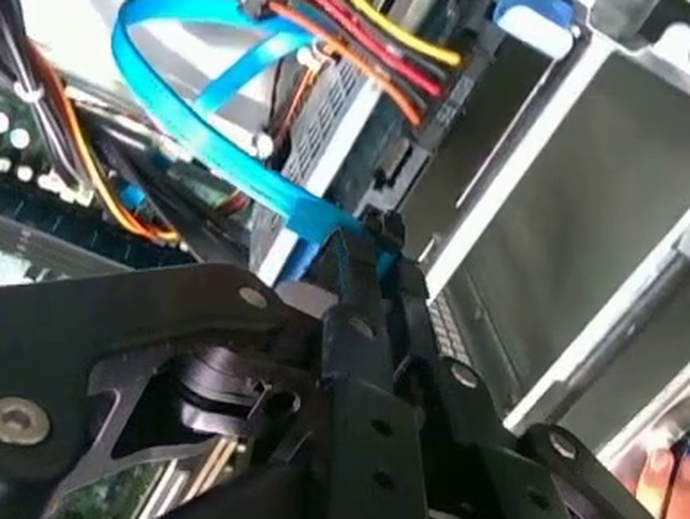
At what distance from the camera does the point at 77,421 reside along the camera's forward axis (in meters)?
0.07

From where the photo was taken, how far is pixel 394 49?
0.515 ft

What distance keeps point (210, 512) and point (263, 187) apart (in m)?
0.10

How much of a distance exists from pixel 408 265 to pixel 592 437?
8.1 centimetres

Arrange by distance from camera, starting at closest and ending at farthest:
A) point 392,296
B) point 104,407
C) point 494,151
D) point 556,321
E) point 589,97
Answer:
1. point 104,407
2. point 392,296
3. point 494,151
4. point 556,321
5. point 589,97

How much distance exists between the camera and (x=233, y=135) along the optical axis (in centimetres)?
31.5

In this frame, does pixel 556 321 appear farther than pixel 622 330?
Yes

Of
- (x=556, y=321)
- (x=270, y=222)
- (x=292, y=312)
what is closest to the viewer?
(x=292, y=312)

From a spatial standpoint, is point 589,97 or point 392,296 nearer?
point 392,296

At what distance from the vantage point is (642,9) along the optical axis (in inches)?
6.28

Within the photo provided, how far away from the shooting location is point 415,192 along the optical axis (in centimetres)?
17.6

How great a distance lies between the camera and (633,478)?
452 millimetres

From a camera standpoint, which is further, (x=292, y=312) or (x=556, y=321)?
(x=556, y=321)

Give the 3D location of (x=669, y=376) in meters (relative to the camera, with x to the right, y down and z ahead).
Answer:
(0.084, 0.031, 0.185)

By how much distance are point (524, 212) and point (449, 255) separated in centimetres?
11.3

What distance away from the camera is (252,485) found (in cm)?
7.9

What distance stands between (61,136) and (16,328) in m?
0.18

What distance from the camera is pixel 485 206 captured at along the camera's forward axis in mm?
178

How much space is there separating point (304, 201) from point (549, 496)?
8.7cm

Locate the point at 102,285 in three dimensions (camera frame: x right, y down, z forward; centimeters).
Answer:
(-3.3, 0.4, 9.5)

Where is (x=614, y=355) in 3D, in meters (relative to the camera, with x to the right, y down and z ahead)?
(0.069, 0.025, 0.182)

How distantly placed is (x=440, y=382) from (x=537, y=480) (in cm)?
2.9

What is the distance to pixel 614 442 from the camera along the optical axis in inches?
7.68
